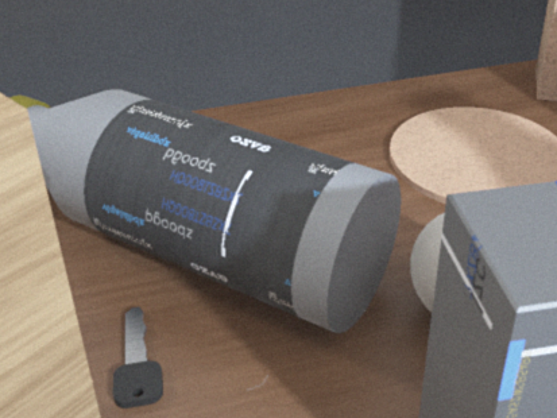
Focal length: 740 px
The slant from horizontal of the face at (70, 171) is 66°.
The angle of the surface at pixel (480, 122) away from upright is 90°.
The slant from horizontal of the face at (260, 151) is 0°.
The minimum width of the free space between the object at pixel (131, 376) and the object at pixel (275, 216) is 2.2cm.
